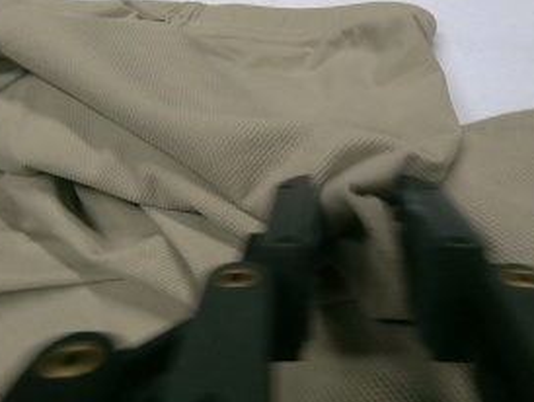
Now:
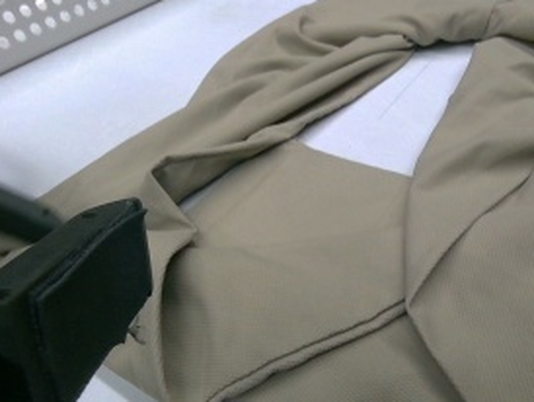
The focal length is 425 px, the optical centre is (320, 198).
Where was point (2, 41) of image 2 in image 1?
out of view
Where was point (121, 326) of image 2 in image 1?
on the gripper
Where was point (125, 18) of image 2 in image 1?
out of view
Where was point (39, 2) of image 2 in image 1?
out of view
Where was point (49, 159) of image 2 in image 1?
out of view
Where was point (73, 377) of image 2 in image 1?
on the gripper
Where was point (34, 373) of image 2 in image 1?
on the gripper
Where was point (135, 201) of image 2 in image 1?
on the gripper
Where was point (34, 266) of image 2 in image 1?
on the gripper
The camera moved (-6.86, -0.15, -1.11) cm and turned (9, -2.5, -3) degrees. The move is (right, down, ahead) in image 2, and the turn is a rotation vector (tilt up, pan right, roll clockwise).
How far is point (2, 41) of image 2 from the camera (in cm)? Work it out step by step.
Same point in image 1: out of view, so can't triangulate
Depth by eye ≈ 35.8 cm
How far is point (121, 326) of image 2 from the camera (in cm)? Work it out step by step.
Same point in image 1: it moves with the camera, so can't triangulate
Depth by eye ≈ 7.7 cm
